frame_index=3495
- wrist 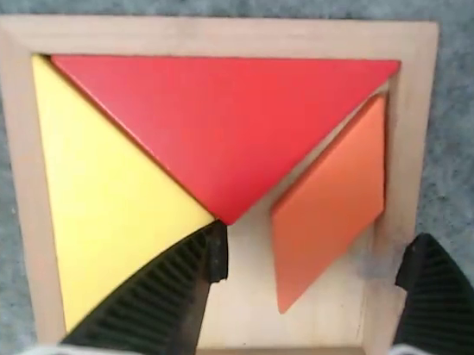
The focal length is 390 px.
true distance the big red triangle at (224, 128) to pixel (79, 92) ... 45 millimetres
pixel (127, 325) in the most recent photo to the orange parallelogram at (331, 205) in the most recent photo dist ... 71 millimetres
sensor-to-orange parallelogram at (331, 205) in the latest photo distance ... 126 millimetres
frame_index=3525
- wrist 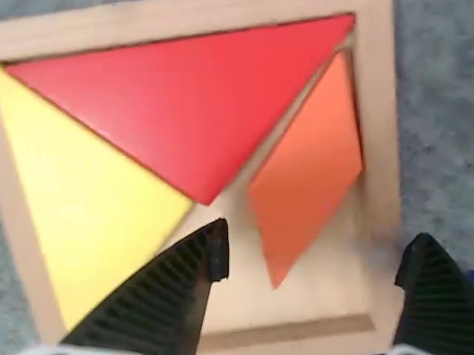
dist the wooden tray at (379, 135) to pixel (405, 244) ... 41 millimetres
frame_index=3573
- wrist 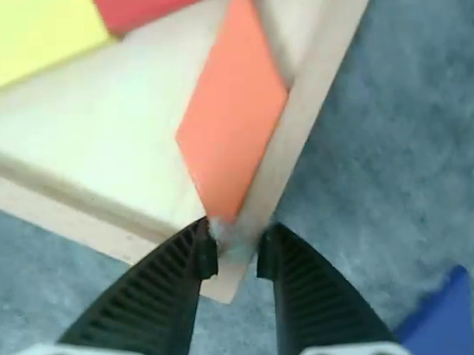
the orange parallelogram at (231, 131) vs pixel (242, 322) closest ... the orange parallelogram at (231, 131)
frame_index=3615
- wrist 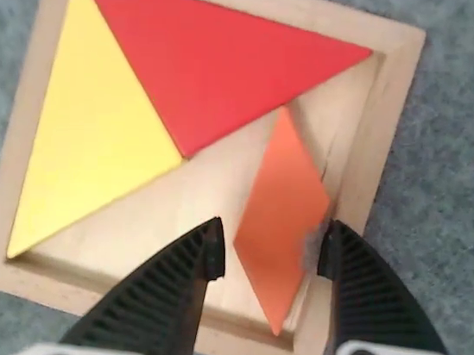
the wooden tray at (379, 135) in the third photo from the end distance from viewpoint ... 117 millimetres
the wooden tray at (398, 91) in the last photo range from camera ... 127 millimetres
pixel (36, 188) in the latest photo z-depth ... 146 millimetres
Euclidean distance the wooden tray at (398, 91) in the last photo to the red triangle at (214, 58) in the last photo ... 63 millimetres
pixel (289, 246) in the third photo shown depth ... 115 millimetres
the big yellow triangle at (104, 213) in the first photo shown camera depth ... 130 millimetres
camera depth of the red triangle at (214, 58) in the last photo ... 135 millimetres
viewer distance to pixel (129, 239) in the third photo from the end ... 131 millimetres
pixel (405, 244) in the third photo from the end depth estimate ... 132 millimetres
